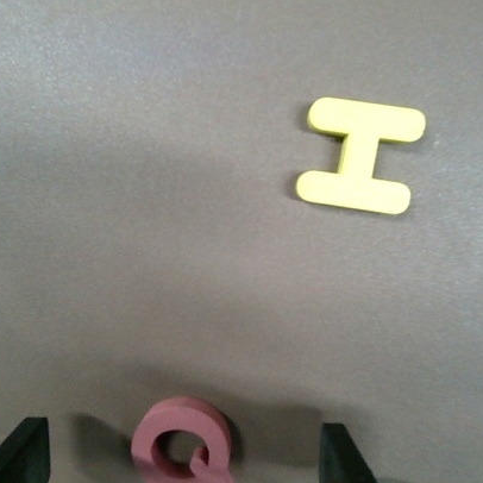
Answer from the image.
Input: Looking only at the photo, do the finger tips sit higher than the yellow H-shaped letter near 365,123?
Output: No.
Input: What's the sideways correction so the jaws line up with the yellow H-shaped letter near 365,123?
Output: For the yellow H-shaped letter near 365,123: 53 mm to the right.
